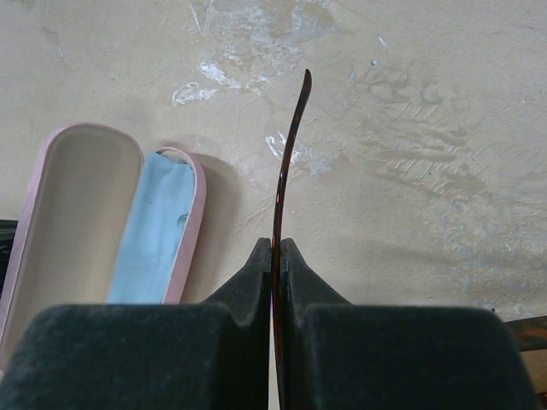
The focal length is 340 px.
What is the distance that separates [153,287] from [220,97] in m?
0.13

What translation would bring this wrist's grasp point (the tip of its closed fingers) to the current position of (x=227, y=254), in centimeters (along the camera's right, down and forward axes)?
(-3.3, 1.4, 7.3)

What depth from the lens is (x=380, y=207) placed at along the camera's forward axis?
0.646ft

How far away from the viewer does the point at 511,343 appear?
1.28 inches

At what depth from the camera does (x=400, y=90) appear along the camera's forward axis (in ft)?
0.63

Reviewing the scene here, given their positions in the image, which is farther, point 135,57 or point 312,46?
point 135,57

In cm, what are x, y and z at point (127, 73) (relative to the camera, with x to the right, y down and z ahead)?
(-10.8, -9.8, 23.8)

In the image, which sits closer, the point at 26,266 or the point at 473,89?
the point at 473,89

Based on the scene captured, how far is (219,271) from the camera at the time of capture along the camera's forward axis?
0.23 metres

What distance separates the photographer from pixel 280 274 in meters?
0.10

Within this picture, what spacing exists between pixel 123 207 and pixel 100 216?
1.9cm

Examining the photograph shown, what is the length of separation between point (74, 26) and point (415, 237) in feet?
0.93

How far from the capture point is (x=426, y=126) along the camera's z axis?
18.9cm

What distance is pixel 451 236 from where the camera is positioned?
187mm

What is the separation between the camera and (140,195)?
0.717 ft

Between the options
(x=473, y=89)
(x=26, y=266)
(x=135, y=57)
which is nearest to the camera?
(x=473, y=89)

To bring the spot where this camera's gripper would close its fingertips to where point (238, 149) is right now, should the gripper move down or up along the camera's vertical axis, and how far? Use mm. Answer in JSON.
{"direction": "up", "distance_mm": 55}

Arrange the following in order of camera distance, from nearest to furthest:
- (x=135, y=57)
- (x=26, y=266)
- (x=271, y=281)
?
(x=271, y=281), (x=26, y=266), (x=135, y=57)

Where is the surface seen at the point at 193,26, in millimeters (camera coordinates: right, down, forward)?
(-58, -123, 224)

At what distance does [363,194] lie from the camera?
0.654 ft

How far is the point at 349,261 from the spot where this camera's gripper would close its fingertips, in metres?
0.07

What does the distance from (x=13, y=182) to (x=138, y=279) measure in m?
0.15

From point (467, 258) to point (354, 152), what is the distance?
0.09m

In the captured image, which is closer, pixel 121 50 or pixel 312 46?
pixel 312 46

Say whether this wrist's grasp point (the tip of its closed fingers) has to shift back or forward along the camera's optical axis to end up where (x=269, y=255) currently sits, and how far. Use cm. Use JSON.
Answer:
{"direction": "back", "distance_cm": 3.0}

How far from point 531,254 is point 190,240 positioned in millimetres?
194

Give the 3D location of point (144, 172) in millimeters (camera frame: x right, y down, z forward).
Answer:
(-89, -25, 221)
